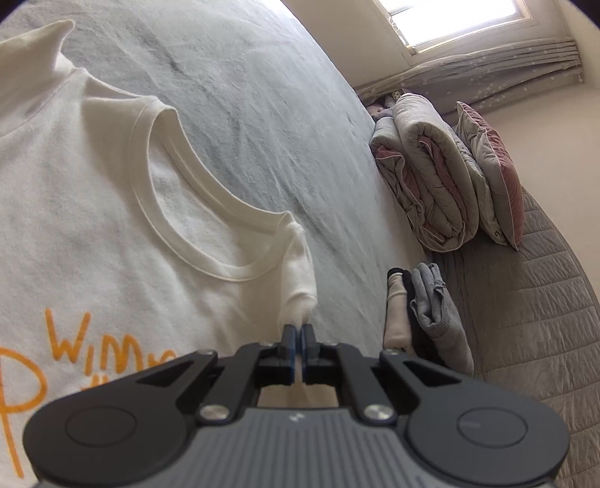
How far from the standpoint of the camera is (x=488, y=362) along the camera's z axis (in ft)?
2.241

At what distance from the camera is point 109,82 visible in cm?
14.3

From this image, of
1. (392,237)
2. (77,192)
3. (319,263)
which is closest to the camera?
(77,192)

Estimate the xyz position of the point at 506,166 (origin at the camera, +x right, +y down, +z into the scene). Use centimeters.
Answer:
(69.1, -32.3, 68.8)

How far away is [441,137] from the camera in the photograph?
70.6cm

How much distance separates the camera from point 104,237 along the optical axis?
12.7cm

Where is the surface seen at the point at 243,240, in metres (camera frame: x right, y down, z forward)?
(-0.042, -0.019, 0.219)

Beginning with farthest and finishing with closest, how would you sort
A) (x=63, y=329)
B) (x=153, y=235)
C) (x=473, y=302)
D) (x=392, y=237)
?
(x=473, y=302), (x=392, y=237), (x=153, y=235), (x=63, y=329)

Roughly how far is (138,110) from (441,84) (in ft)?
7.588

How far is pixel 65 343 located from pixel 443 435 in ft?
0.484

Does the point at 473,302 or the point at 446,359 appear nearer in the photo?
the point at 446,359

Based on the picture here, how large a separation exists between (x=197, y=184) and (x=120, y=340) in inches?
5.02

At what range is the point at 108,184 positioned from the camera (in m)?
0.135

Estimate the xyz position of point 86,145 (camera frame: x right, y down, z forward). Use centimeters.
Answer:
(-12.8, -7.3, 12.5)

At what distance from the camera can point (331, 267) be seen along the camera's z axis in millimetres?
335

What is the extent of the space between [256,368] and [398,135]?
3.095 feet

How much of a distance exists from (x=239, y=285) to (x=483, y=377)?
0.833 m

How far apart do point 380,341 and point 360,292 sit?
0.276 ft

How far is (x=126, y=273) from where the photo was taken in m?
0.134

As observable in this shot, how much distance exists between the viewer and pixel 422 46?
1572mm

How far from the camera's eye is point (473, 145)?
0.903 metres

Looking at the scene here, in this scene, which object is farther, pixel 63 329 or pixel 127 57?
pixel 127 57

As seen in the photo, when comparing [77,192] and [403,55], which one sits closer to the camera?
[77,192]
